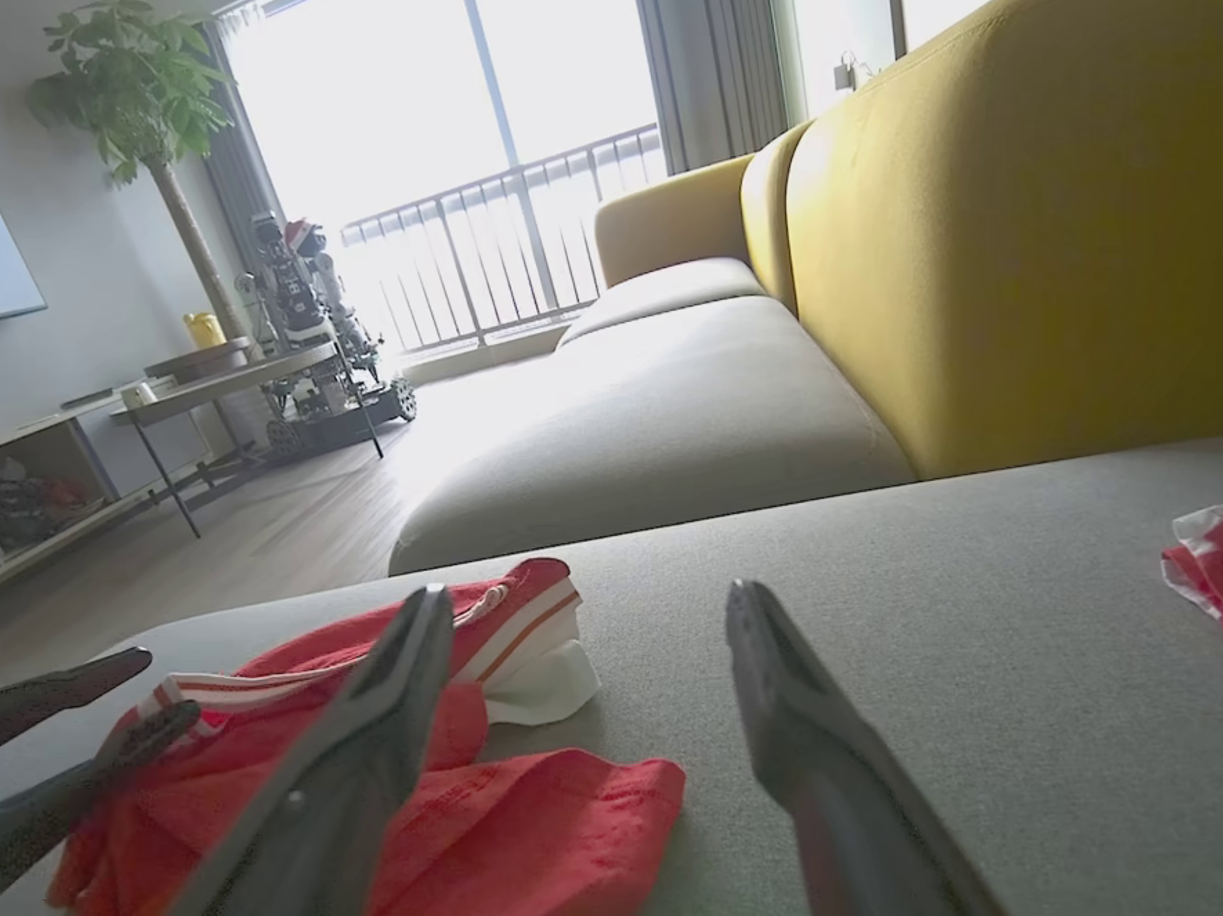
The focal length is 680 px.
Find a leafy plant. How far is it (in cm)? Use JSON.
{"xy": [131, 87], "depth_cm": 284.1}
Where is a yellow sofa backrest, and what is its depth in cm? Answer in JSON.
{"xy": [1091, 198], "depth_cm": 47.9}
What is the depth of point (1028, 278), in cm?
51.4
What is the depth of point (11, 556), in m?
2.130
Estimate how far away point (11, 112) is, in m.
2.651
